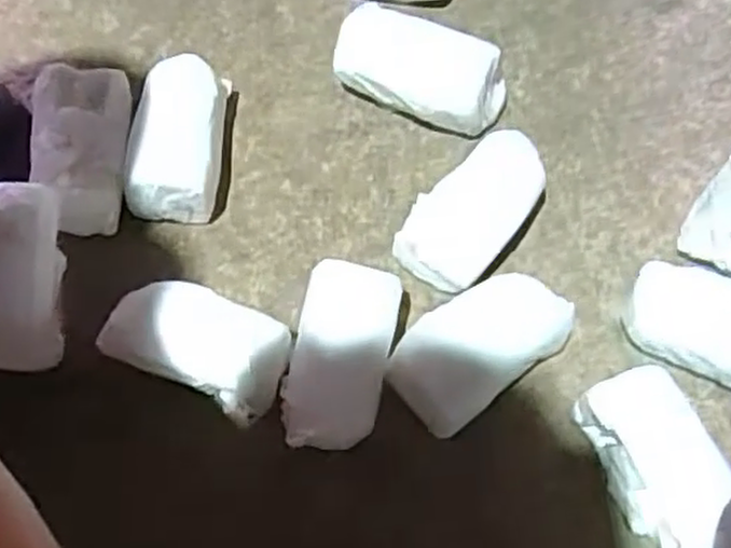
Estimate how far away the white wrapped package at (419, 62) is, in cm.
58.4
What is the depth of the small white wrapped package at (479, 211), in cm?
55.0
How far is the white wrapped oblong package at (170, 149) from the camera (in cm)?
57.1
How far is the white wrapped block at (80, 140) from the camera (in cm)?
56.6
